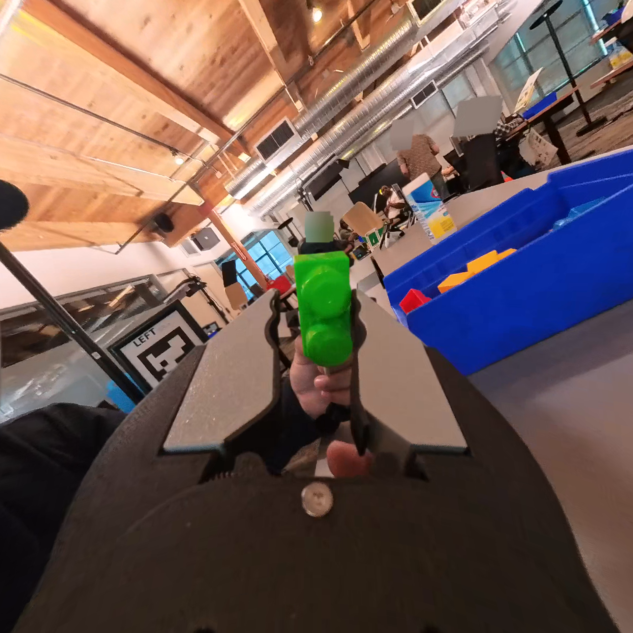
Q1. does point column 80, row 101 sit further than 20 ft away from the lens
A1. Nope.

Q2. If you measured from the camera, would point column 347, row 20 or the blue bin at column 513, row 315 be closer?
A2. The blue bin at column 513, row 315.

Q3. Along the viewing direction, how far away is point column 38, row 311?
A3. 10.5 ft.

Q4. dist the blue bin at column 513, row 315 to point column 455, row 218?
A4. 3.2 ft.

